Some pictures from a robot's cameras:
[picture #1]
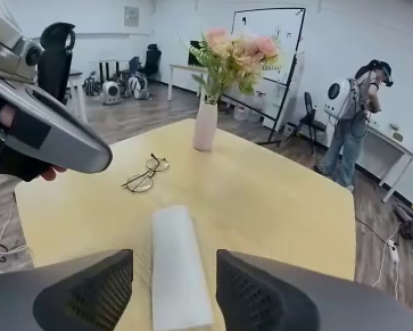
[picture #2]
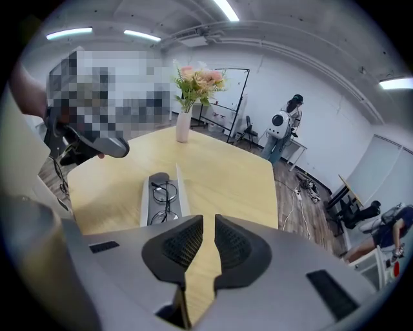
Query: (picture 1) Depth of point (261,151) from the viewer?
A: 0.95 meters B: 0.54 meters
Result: B
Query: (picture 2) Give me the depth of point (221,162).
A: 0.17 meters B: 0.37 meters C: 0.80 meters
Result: B
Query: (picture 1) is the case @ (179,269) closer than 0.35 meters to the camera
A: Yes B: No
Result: A
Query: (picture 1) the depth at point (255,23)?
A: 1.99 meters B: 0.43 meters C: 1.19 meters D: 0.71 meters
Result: A
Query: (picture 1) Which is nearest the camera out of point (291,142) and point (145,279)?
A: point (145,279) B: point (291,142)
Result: A
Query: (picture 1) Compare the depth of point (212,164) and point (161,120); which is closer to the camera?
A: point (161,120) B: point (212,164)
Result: B
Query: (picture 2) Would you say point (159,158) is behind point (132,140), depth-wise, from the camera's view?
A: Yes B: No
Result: B
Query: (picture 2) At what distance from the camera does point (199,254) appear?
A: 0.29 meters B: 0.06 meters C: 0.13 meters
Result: C
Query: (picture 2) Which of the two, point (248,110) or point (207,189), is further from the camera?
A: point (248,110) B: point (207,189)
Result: A
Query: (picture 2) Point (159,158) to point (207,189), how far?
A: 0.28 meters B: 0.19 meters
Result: B
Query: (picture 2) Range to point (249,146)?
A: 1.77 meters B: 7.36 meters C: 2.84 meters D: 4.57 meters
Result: C
